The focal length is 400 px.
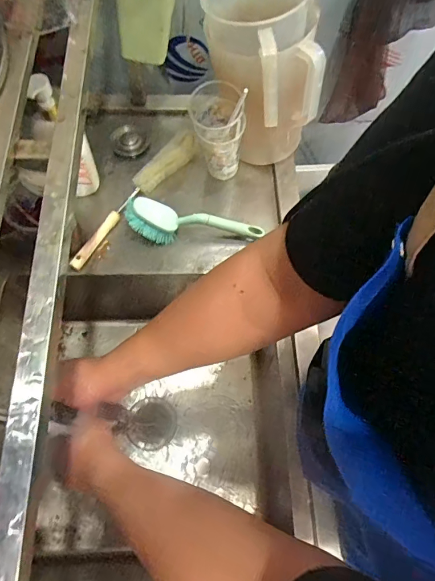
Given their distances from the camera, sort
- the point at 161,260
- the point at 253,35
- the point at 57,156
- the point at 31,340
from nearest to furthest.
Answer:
the point at 31,340, the point at 57,156, the point at 253,35, the point at 161,260

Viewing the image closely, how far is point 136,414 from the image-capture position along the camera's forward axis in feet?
2.842

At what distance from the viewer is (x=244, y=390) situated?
35.05 inches

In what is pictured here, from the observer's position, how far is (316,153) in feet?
4.189

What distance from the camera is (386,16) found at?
88.1 centimetres

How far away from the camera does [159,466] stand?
2.743 feet

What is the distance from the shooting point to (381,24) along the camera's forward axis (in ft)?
2.938

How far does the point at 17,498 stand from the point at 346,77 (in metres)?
1.111

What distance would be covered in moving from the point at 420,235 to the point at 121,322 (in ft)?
2.665

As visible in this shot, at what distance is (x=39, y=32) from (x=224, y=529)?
0.507 m

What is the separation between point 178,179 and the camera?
833 millimetres

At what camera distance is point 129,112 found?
0.899 meters

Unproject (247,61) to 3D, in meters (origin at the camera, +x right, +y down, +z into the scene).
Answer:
(0.047, -0.365, 0.641)

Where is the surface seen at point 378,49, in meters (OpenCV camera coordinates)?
(0.377, -0.563, 0.938)

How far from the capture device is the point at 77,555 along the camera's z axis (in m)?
0.737

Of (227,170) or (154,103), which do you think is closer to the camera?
(227,170)

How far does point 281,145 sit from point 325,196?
527mm

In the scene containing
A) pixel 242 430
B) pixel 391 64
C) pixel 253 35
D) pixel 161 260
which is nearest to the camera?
pixel 253 35

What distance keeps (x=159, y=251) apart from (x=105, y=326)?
0.905 ft

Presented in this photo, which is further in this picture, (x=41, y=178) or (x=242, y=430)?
(x=242, y=430)

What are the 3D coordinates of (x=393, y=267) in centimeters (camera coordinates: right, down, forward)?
(10.3, -1.3, 23.3)

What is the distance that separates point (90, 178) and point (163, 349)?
48.1 cm

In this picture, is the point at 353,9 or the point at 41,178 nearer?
the point at 41,178
